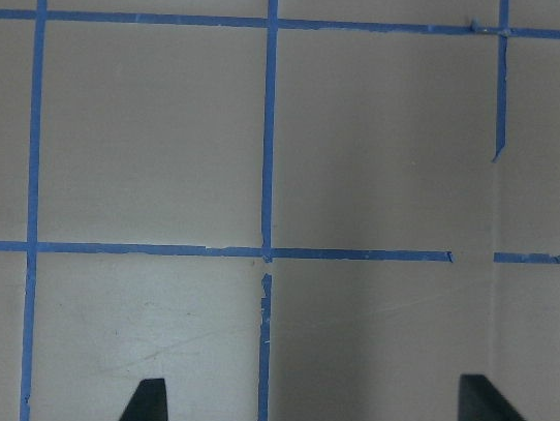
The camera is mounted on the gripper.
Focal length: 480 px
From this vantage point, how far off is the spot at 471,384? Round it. 0.14 meters.
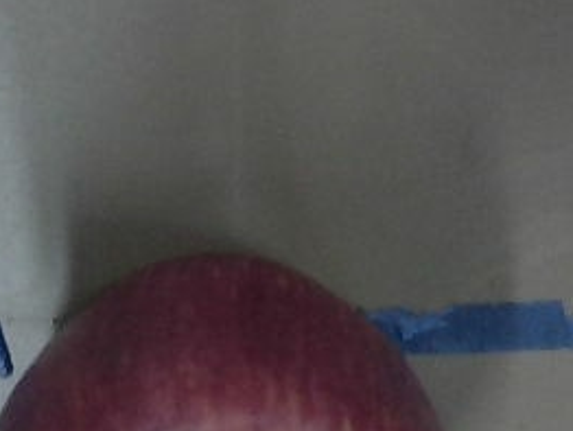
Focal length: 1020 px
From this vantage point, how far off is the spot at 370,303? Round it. 0.19 meters.
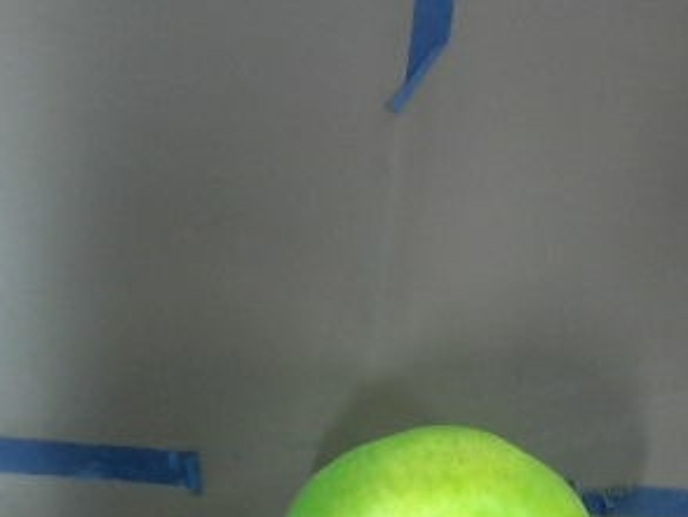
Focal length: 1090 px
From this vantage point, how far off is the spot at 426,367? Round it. 0.29 meters.
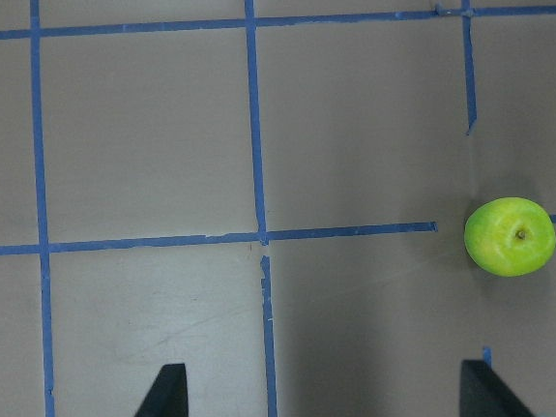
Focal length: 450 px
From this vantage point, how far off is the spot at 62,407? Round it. 0.49 meters.
